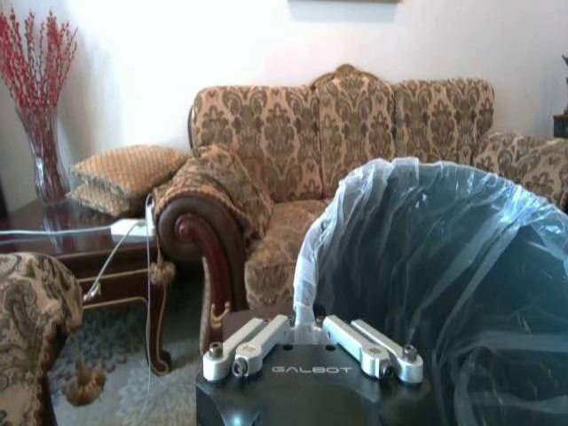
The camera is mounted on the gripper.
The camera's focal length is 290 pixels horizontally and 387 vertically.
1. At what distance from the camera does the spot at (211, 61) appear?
approx. 1.82 meters
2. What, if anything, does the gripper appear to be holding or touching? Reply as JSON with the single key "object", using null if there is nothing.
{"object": "clear plastic liner"}
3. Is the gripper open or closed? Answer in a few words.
Slightly open
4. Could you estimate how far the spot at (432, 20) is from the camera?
approx. 2.10 meters
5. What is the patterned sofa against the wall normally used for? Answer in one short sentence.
It is used for sitting on.
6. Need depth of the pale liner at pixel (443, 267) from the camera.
approx. 0.26 meters
